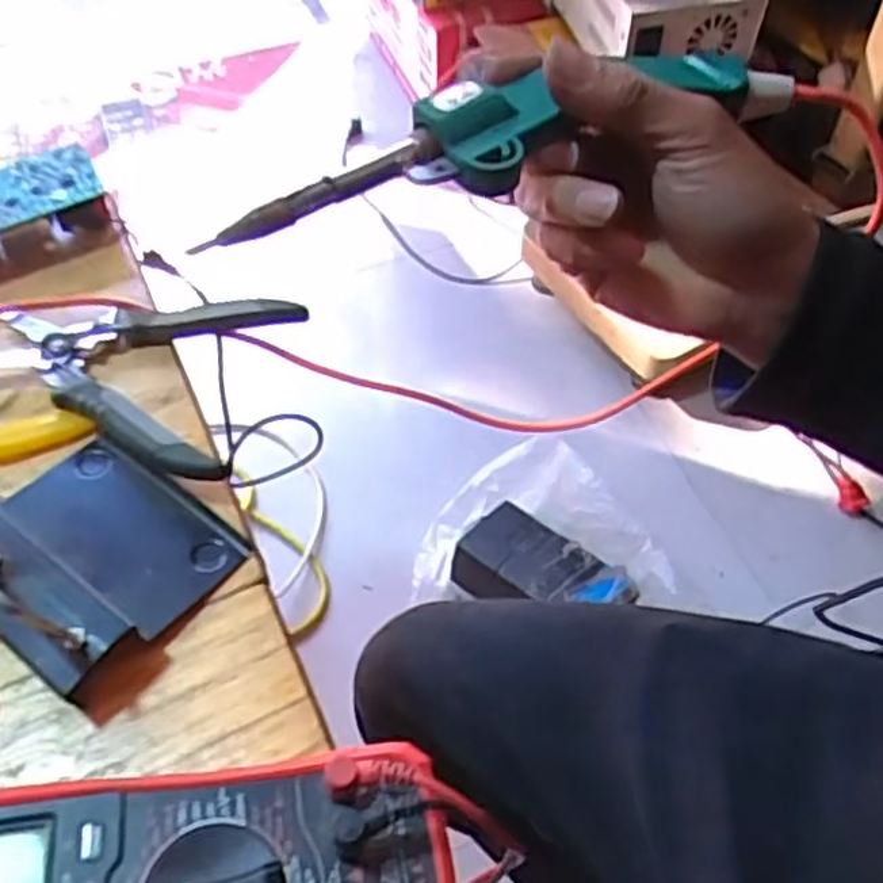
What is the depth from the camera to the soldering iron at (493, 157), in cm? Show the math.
Edge pixels: (252, 211), (787, 107)
Physical span across the line of sight ≈ 20.0 cm
Span in the image = sqrt((787 - 252)^2 + (211 - 107)^2) = 545 px
Focal length ≈ 890 px
Distance from the camera = focal length * physical span / span in the image = 890 * 20.0 / 545 = 32.7 cm
